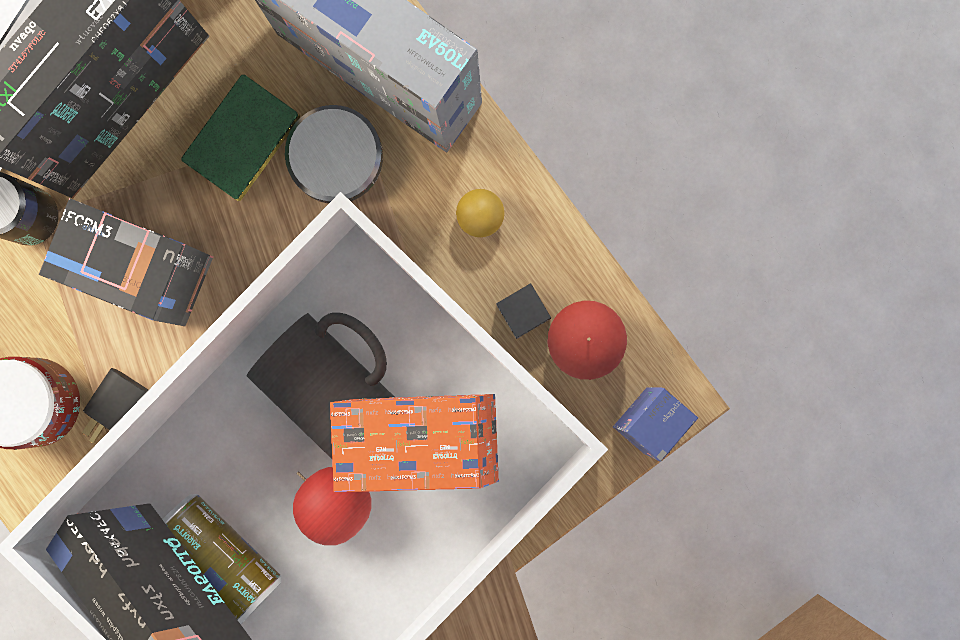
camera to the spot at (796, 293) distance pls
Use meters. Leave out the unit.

2.63

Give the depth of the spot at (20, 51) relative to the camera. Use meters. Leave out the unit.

1.55

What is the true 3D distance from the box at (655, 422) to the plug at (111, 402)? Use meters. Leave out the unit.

0.49

